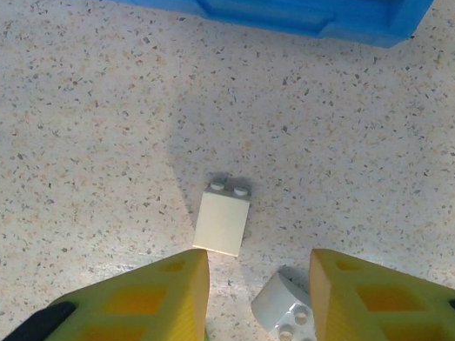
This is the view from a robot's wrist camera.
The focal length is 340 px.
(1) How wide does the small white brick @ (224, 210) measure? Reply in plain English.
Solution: The breadth of the small white brick @ (224, 210) is about 31 mm.
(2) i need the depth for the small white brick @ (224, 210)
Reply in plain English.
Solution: From where the picture was taken, the small white brick @ (224, 210) is about 221 mm away.
